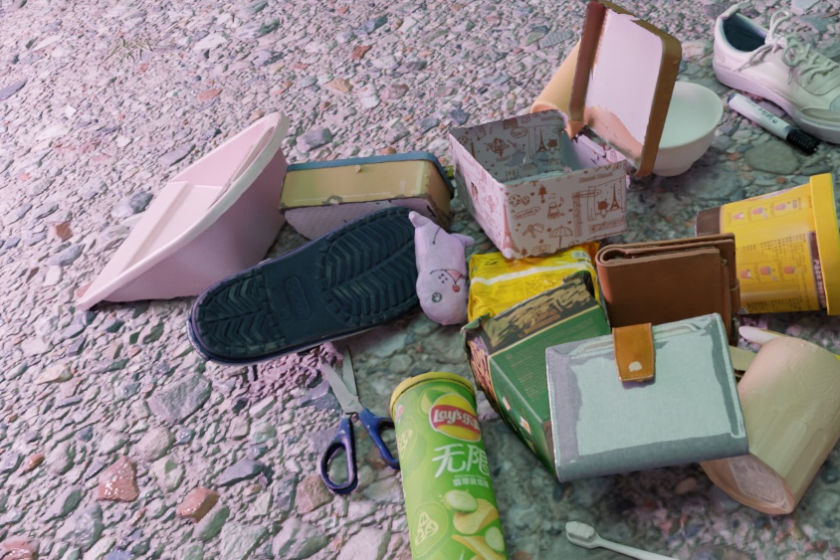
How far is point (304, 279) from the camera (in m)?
0.827
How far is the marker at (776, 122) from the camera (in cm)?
98.1
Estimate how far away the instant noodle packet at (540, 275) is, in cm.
85.2
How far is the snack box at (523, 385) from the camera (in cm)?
72.0
